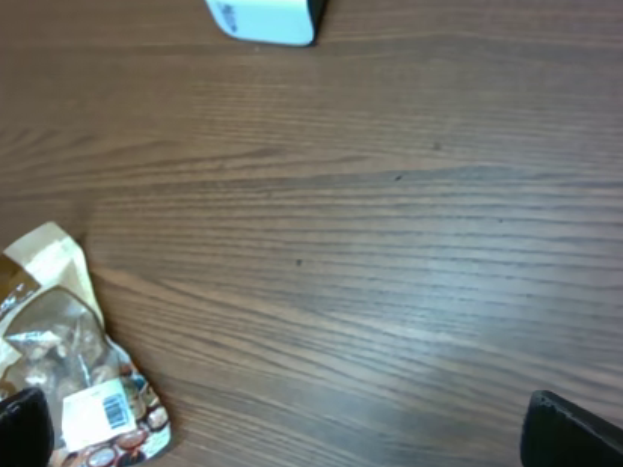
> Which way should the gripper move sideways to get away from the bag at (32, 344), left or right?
Right.
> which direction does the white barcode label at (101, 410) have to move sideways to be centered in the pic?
Right.
